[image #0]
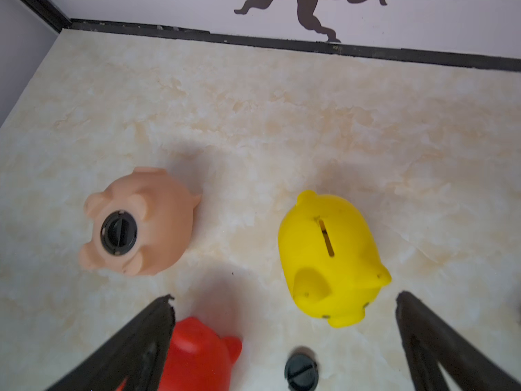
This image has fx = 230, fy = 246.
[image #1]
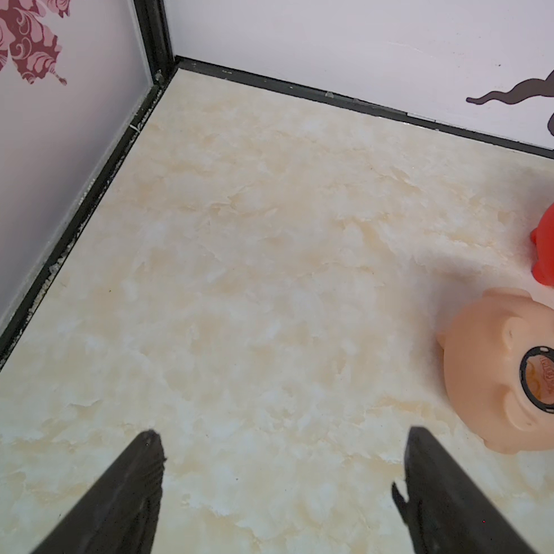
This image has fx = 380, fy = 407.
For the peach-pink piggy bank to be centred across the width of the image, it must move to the left.
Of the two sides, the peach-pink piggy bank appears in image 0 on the left.
